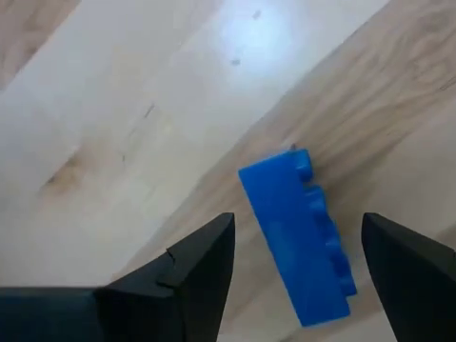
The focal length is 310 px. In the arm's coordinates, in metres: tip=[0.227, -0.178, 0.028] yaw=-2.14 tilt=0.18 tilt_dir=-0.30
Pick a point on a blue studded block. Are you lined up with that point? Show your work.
Blue studded block: pixel (299, 236)
Going straight down, the gripper lands at: (295, 227)
Offset right in the picture ≈ 0.001 m
Offset up in the picture ≈ 0.001 m
Picture right, in the arm's axes = (cos(yaw), sin(yaw)) = (cos(-2.14), sin(-2.14)) = (-0.539, -0.842)
Picture up, in the arm's axes = (-sin(yaw), cos(yaw)) = (0.842, -0.539)
Move = offset right × picture right + offset up × picture up = 0.001 × (-0.539, -0.842) + 0.001 × (0.842, -0.539) = (0.000, -0.001) m
Goal = tip + move = (0.227, -0.178) + (0.000, -0.001) = (0.227, -0.179) m
Length of the move = √(0.000² + (-0.001)²) = 0.001 m
Lined up (within 0.02 m)? 0.001 < 0.02, so yes
